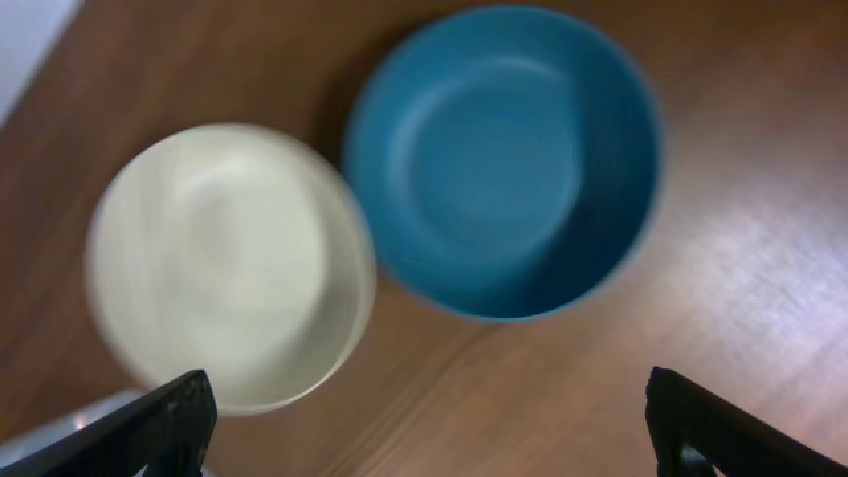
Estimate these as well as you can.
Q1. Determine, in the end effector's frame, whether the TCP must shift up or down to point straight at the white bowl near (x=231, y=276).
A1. down

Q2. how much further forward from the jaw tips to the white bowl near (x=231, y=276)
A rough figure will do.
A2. 23 centimetres

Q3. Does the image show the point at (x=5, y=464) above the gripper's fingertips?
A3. no

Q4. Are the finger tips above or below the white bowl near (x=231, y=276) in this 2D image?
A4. below

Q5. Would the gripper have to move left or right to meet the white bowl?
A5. left

